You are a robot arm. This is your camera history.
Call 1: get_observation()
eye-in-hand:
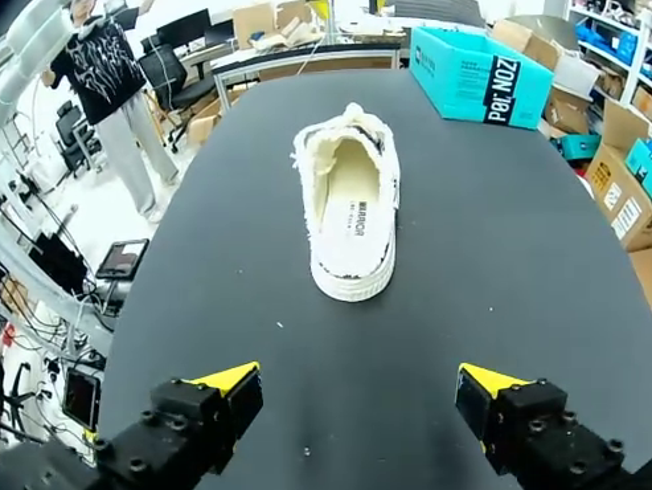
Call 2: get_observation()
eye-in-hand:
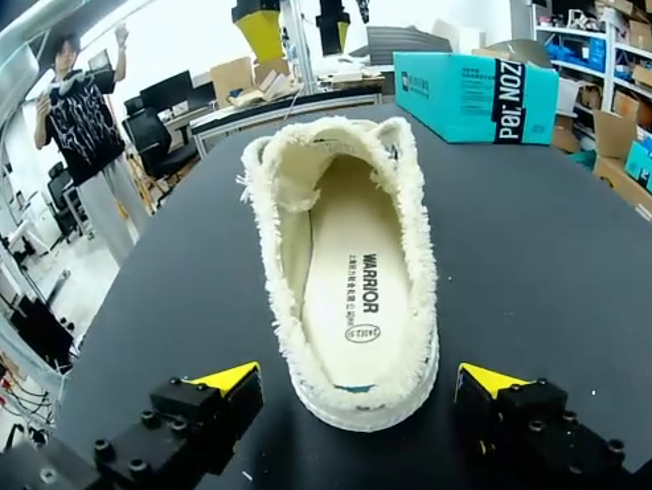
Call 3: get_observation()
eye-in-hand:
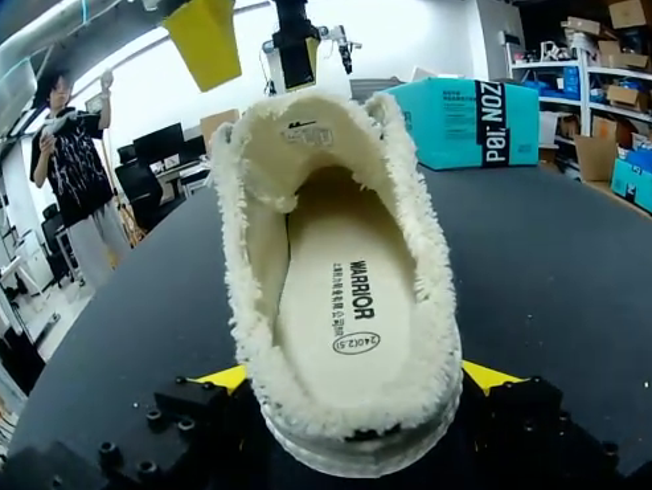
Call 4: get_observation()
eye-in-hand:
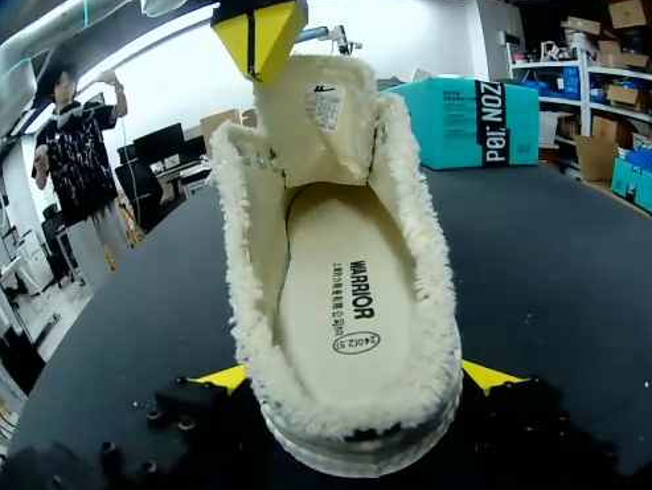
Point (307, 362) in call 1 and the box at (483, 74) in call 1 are 514 millimetres apart.
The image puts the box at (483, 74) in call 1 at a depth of 364 millimetres.
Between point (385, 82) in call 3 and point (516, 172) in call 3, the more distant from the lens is point (385, 82) in call 3.
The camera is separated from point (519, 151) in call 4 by 377 millimetres.
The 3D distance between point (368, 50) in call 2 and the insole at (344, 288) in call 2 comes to 3246 millimetres.
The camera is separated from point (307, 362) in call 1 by 217 millimetres.
